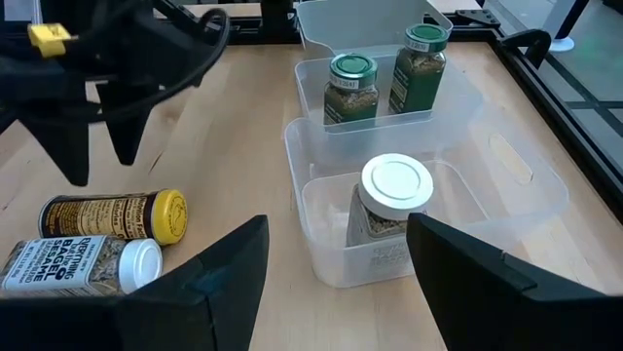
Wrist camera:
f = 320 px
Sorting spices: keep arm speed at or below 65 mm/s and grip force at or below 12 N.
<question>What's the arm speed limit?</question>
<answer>65 mm/s</answer>
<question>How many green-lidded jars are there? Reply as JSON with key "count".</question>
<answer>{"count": 2}</answer>
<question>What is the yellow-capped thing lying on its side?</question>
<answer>A seasoning container</answer>
<question>how far the white-lidded jar at (394, 196) from gripper fingers</question>
<answer>3.7 in.</answer>
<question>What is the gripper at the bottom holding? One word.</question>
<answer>Nothing</answer>
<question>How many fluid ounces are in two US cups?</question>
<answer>16 fluid ounces</answer>
